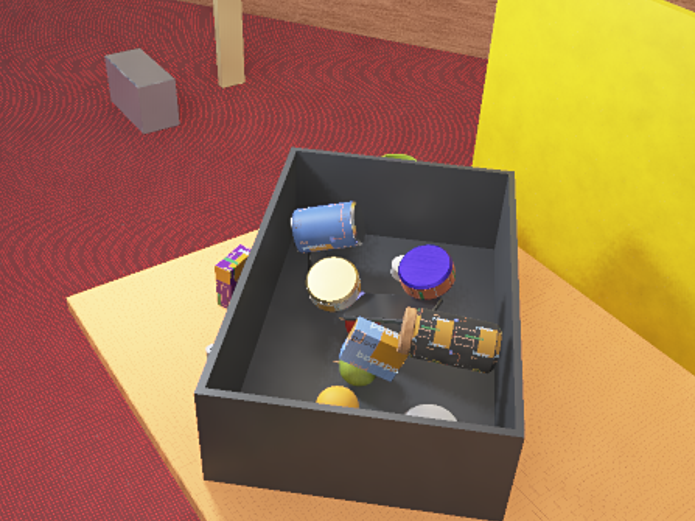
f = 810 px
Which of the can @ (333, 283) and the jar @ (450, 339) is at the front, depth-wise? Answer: the jar
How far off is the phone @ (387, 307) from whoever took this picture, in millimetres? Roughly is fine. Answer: 1239 mm
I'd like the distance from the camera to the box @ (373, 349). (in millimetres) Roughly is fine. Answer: 1146 mm
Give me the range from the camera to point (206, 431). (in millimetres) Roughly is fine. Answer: 1030 mm
